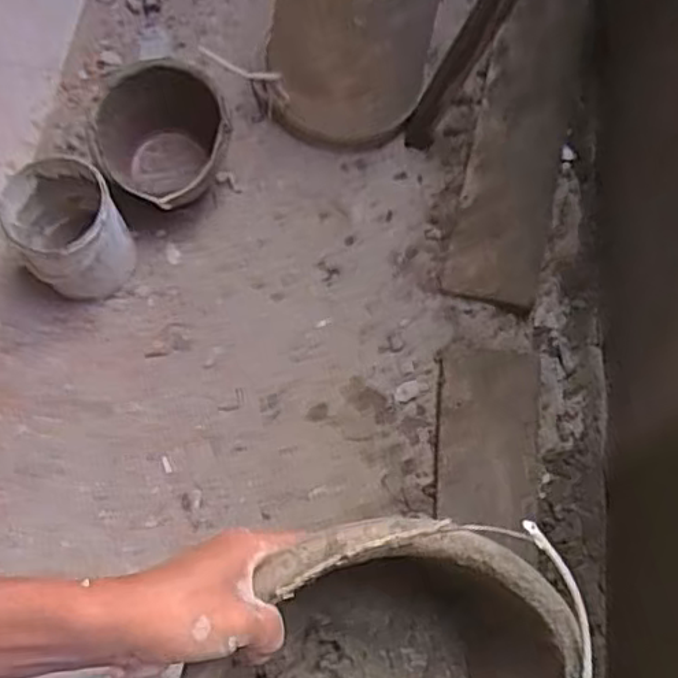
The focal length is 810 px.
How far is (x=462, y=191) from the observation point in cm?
155.1

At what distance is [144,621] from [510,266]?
48.90 inches

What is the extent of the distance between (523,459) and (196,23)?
41.20 inches

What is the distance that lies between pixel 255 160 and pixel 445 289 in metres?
0.439

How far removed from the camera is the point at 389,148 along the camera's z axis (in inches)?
61.99

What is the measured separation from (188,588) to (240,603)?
0.029 metres

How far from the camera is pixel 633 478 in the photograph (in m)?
1.242

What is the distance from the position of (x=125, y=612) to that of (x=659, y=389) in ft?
3.499

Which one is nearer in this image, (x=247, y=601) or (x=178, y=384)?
(x=247, y=601)

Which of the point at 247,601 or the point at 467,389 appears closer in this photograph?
the point at 247,601

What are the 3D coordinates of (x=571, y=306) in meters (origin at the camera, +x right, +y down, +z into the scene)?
(0.424, -0.050, 1.514)

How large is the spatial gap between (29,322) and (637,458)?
3.416 feet

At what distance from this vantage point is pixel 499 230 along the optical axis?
1.540 m

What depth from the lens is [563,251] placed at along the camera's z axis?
5.090ft

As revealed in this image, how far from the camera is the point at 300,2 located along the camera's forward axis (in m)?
1.399

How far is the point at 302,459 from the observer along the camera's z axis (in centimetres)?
136.5

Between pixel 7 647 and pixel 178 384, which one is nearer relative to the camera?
pixel 7 647

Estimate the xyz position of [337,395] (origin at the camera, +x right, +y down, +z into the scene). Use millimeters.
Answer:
(-4, 104, 1404)

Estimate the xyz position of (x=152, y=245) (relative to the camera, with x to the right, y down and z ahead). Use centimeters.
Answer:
(-33.6, -15.8, 147.8)

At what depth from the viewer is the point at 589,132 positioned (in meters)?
1.550

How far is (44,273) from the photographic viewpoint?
1.419 m
